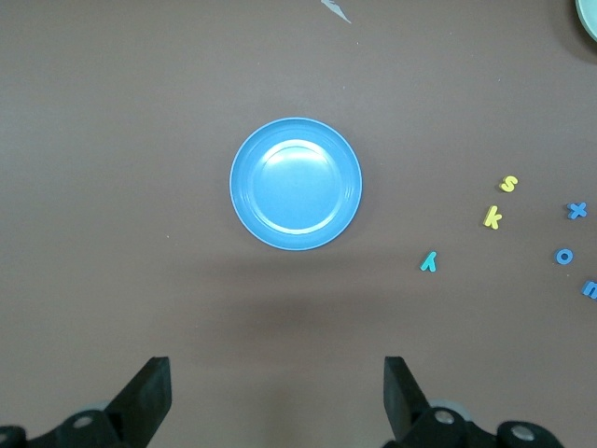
Prompt: I need to know: is the spot at (330, 15) over 0.31 meters from the camera?
Options: No | Yes
Response: Yes

Prompt: does the spot at (221, 299) sit further than 0.9 meters away from the lens
Options: No | Yes
Response: No

Prompt: Tell me the distance from the camera to the spot at (570, 229).
Options: 5.94 meters | 1.24 meters | 0.57 meters | 2.71 meters
Response: 0.57 meters

